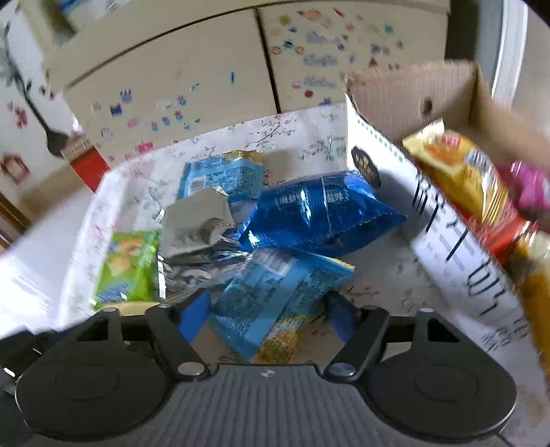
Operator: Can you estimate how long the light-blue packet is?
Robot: ~3.0 inches
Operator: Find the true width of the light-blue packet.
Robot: ~1.9 inches
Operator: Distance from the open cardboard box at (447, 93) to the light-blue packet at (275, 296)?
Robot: ~10.0 inches
